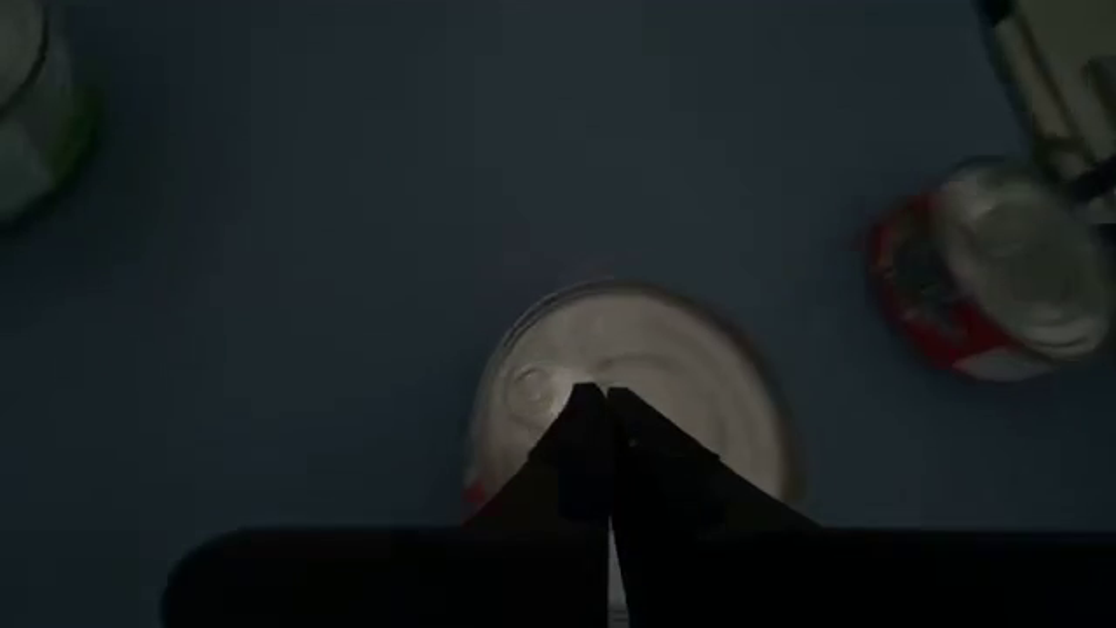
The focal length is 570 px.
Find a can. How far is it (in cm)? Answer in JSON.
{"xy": [989, 271], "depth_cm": 20.3}
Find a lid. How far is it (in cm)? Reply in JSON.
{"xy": [1020, 250], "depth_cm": 21.1}
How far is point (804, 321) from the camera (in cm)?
21.1
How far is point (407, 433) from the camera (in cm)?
15.7
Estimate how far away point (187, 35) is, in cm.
18.6
